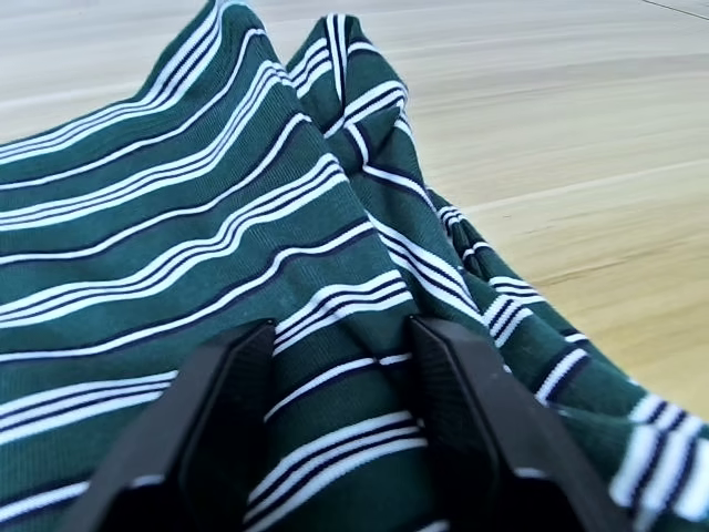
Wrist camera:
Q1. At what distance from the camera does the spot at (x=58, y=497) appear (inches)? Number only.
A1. 2.9

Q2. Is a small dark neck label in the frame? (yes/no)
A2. No.

